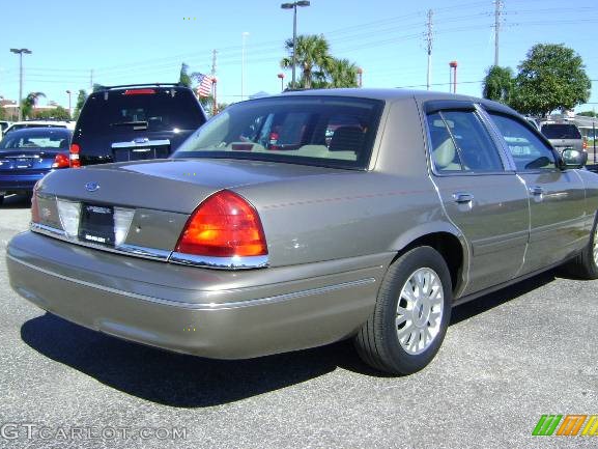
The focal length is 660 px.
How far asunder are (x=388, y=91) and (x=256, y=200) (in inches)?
61.2

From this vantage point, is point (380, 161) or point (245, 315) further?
point (380, 161)

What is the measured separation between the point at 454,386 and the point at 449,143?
58.5 inches

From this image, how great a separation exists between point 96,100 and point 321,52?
104 ft

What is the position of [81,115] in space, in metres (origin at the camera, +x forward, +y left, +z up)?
(8.28, 2.70, 1.35)

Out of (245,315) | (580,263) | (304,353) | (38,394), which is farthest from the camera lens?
(580,263)

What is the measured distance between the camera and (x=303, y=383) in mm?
3576

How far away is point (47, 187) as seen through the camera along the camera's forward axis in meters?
3.72

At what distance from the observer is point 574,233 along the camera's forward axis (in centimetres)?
534

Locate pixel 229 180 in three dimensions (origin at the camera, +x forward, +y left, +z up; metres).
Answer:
(3.10, 0.32, 0.20)

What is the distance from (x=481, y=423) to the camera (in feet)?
10.2

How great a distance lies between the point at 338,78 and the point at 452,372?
36.8m

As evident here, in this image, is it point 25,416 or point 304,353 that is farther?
point 304,353

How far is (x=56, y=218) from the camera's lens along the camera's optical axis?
3604mm

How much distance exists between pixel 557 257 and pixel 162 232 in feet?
11.1

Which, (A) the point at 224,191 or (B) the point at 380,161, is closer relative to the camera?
(A) the point at 224,191

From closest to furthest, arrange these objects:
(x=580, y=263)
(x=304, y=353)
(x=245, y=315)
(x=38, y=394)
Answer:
1. (x=245, y=315)
2. (x=38, y=394)
3. (x=304, y=353)
4. (x=580, y=263)

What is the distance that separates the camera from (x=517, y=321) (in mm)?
4713

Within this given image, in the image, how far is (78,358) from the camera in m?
3.90

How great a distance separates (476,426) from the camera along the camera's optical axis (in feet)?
10.1

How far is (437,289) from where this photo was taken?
12.5ft

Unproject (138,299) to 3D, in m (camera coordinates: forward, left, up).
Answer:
(2.93, 0.71, -0.33)

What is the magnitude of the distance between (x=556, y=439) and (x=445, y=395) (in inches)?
23.7
